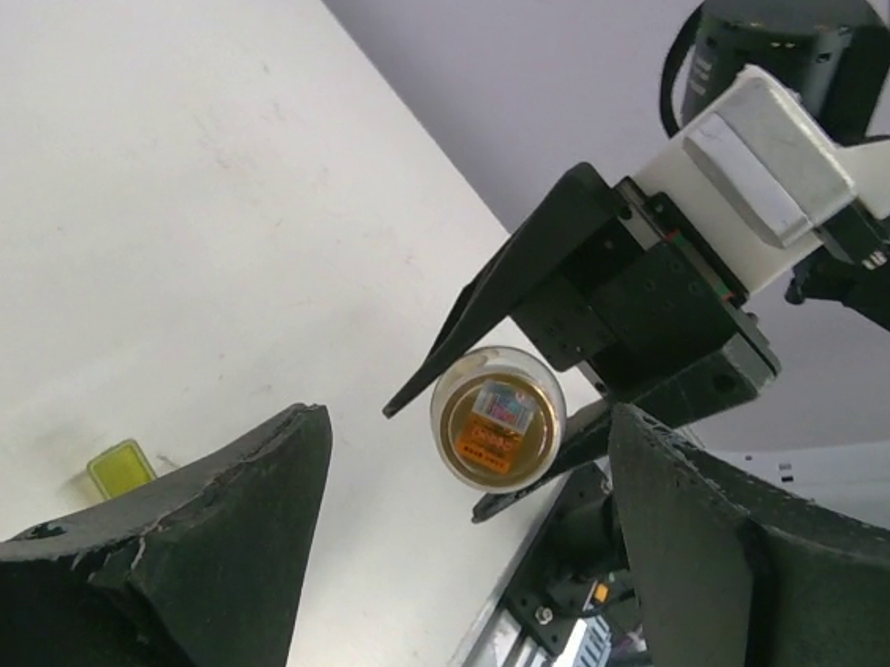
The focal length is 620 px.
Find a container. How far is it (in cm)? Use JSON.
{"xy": [499, 412], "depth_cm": 19.1}
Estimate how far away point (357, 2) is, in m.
0.755
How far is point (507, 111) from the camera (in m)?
0.730
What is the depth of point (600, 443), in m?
0.233
